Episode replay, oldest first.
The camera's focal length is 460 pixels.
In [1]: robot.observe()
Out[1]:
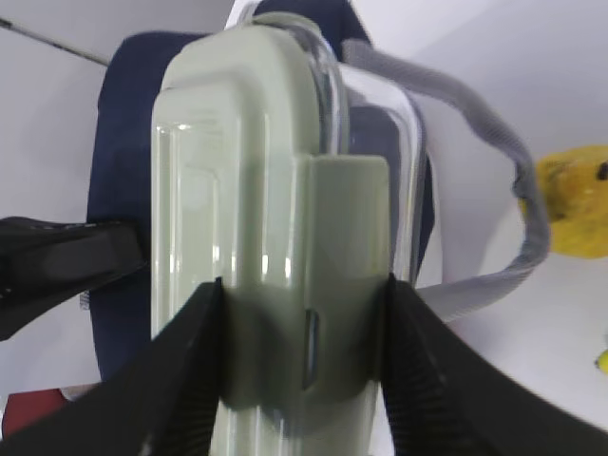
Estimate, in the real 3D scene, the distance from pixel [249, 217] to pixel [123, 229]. 7.2 inches.
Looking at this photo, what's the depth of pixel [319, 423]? 4.0 inches.
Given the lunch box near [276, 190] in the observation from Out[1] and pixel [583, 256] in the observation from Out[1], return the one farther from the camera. Pixel [583, 256] in the observation from Out[1].
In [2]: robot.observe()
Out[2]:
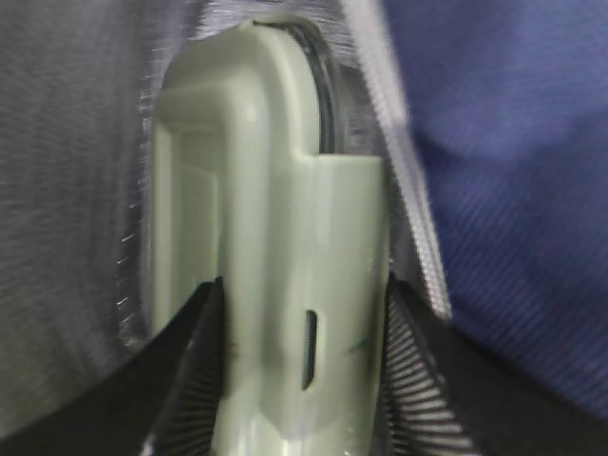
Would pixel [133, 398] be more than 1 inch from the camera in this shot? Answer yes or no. Yes.
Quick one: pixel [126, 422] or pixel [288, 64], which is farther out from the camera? Pixel [288, 64].
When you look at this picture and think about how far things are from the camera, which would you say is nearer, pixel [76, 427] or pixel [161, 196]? Pixel [76, 427].
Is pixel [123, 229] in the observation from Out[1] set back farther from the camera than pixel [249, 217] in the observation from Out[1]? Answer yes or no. Yes.
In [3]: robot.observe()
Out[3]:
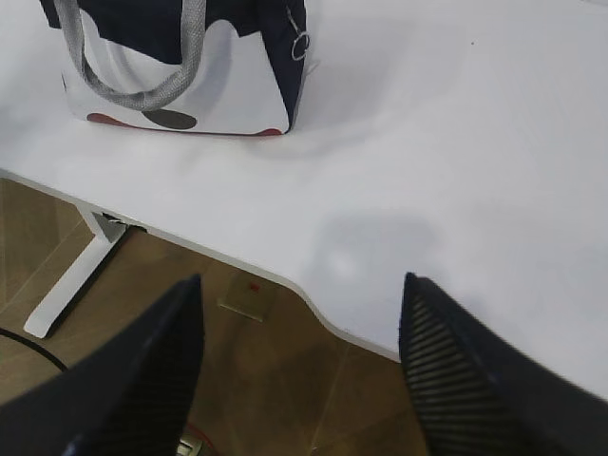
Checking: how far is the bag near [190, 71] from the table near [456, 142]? 11.1 inches.
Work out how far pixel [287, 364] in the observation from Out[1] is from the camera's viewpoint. 3.8 inches.
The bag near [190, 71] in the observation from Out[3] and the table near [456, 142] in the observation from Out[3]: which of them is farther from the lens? The table.
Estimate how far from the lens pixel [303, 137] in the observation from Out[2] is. 3.4 inches.
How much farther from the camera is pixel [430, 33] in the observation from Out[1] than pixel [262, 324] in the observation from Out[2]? 13.0 inches.
